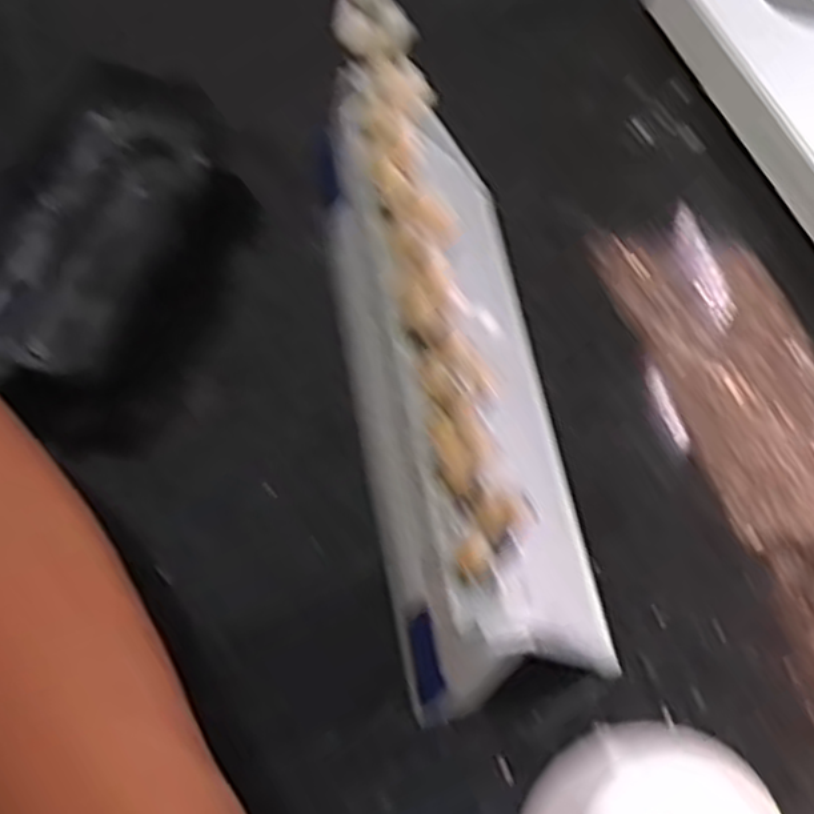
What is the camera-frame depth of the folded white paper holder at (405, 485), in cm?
26.7
